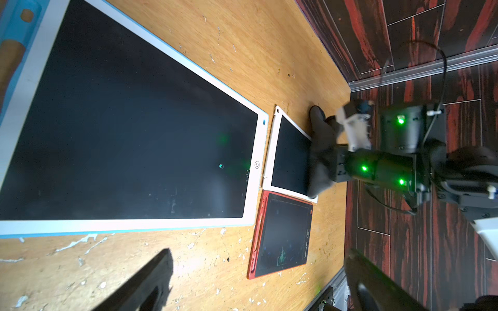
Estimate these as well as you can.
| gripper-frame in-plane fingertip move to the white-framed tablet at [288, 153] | right by 7.5 cm; down by 8.3 cm |
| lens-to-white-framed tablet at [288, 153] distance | 39.2 cm |
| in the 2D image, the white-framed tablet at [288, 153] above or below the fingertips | above |
